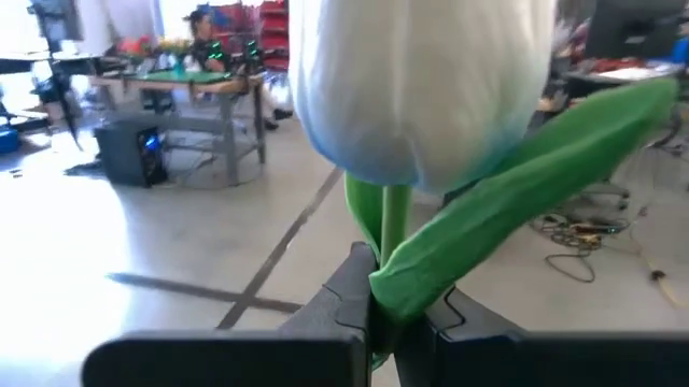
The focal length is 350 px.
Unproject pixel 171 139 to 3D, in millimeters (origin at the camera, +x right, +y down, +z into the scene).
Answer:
(-1515, -497, 2988)

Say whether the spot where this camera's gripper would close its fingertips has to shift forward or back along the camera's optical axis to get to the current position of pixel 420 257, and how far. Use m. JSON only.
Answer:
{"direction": "back", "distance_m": 0.040}

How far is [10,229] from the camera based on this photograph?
2213 mm

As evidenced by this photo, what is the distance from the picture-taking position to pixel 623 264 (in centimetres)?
198.4

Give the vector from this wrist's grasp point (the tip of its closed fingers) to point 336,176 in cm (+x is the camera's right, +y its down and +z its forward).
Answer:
(-10.6, -19.1, 289.3)

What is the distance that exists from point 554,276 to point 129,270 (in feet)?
7.618

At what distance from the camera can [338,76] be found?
69 mm

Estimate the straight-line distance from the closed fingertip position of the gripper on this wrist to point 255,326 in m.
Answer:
1.606

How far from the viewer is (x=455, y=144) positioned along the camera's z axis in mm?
68

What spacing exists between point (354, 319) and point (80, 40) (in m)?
3.656

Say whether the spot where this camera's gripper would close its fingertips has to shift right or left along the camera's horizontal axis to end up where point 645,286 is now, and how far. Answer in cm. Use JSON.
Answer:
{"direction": "right", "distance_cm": 156.8}

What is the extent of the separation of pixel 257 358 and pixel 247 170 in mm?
3209

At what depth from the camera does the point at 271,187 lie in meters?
2.810

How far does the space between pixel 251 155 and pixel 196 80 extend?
0.981 meters

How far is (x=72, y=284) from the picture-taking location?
69.92 inches

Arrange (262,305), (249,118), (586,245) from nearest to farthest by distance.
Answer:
(262,305)
(586,245)
(249,118)

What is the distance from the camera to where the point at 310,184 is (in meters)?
2.858

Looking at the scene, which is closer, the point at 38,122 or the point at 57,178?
the point at 57,178

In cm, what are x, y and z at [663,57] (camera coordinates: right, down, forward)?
(209.0, -92.3, 228.4)

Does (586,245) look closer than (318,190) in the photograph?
Yes

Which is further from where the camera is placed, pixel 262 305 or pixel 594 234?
pixel 594 234

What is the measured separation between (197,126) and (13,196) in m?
1.475

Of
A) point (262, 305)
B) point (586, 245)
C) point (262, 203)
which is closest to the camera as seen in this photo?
point (262, 305)

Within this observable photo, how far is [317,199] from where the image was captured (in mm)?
2632

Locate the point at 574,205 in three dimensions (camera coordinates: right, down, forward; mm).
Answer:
(1686, 67, 2571)

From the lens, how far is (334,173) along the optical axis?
3.074 meters

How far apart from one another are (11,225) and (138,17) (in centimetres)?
196.3
